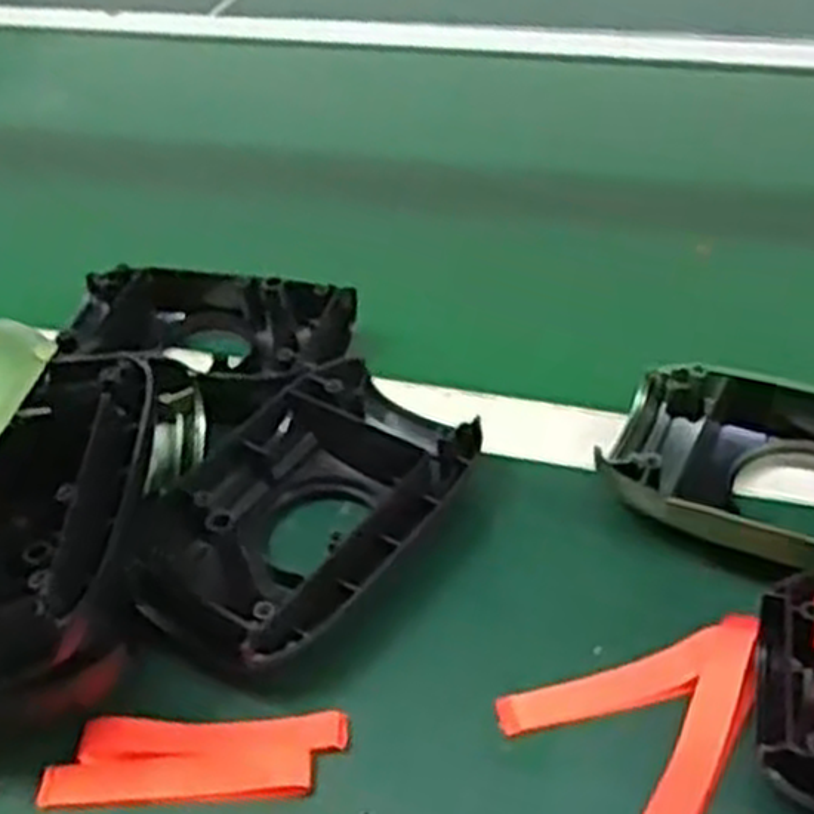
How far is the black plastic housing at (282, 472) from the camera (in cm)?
49.8
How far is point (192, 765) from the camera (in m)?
0.43
